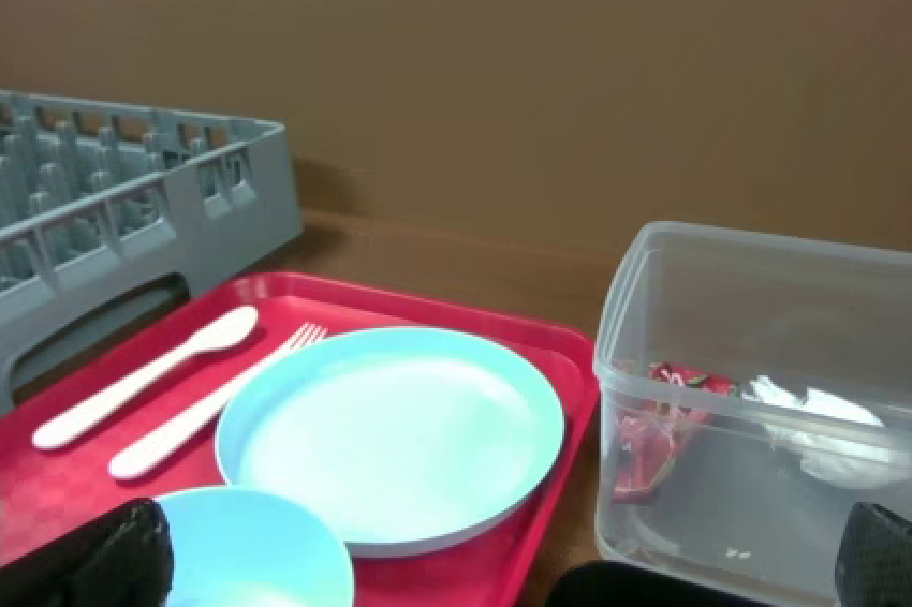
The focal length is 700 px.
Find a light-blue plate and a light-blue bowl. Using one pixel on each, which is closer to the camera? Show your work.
Light-blue plate: at (393, 427), depth ≈ 39.6 cm
Light-blue bowl: at (260, 599), depth ≈ 28.3 cm
Comparison: 28.3 < 39.6
Closer: light-blue bowl
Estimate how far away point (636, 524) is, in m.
0.323
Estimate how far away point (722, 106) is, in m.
0.553
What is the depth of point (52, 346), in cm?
42.8
